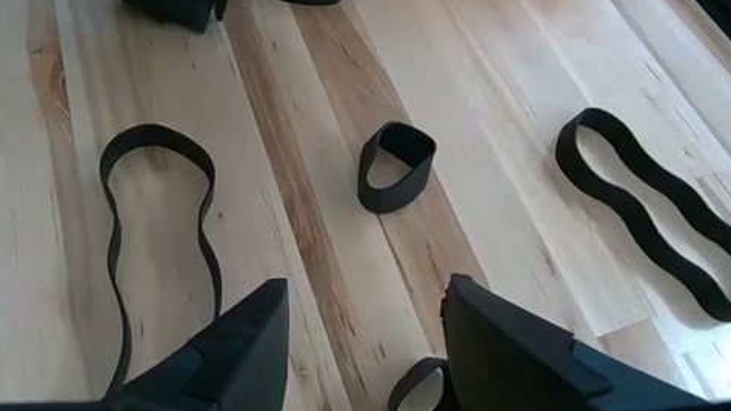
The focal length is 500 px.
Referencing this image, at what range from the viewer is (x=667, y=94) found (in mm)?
373

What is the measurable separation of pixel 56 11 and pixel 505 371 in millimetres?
289

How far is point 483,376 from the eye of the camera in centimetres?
8.5

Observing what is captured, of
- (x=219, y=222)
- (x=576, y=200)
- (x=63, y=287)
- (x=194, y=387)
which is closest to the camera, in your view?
(x=194, y=387)

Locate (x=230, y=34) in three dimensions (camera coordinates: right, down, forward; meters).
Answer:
(-0.078, -0.098, 0.283)

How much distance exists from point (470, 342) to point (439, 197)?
0.182m

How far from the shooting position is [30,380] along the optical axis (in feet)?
0.567

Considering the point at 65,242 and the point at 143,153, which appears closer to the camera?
the point at 65,242

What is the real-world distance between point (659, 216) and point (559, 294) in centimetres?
9.7

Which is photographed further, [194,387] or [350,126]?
[350,126]

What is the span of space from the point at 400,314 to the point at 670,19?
361 mm

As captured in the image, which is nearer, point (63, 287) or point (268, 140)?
point (63, 287)

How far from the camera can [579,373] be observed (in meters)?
0.067

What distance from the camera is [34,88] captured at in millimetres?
230

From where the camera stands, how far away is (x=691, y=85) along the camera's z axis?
1.271 feet

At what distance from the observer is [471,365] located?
90 millimetres

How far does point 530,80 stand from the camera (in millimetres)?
338

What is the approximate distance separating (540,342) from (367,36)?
271 millimetres

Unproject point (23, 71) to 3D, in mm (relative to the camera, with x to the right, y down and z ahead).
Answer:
(-168, -66, 232)

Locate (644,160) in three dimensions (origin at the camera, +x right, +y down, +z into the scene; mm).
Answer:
(168, -27, 317)

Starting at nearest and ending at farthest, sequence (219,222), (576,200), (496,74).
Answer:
(219,222), (576,200), (496,74)

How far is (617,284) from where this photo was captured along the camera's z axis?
0.906 ft

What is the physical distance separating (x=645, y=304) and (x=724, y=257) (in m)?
0.072
